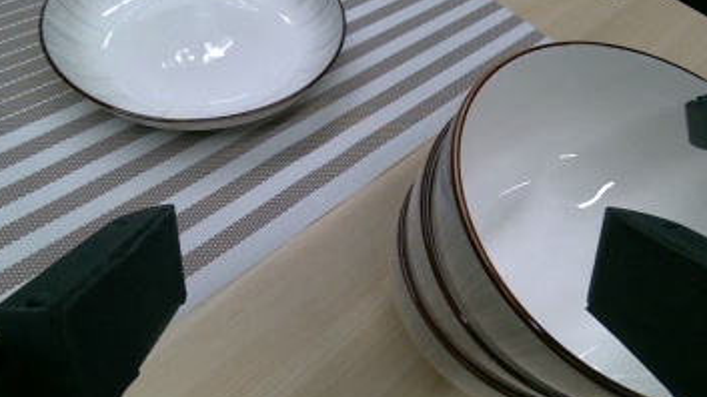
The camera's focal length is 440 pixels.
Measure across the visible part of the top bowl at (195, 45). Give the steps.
Actual size ~ 16.9 cm
Edges: (43, 45), (341, 45)
Size in pixels = 341 - 43 = 298 px
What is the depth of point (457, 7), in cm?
36.3
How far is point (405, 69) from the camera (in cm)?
31.4
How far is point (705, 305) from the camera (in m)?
0.06
